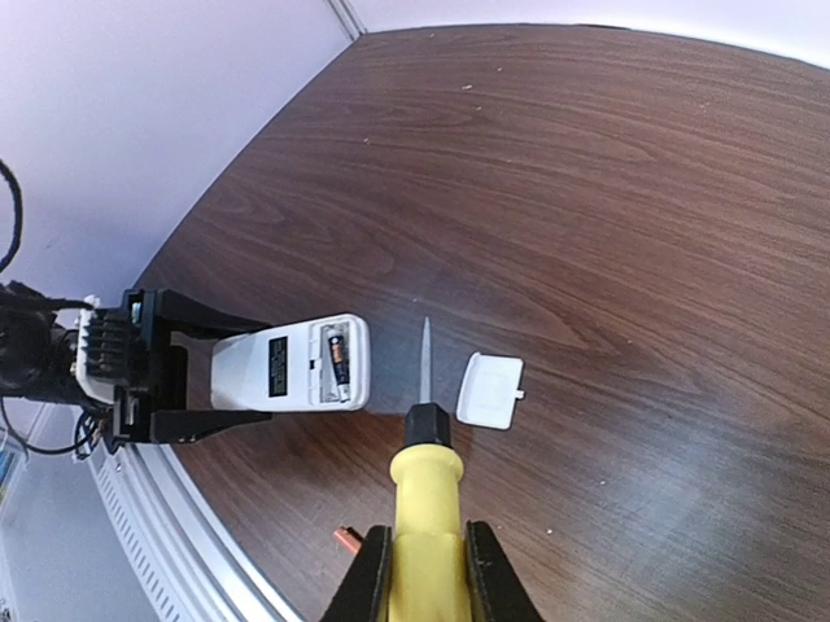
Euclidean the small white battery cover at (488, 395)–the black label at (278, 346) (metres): 0.14
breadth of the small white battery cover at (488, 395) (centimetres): 4
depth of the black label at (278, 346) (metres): 0.27
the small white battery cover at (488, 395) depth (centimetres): 29
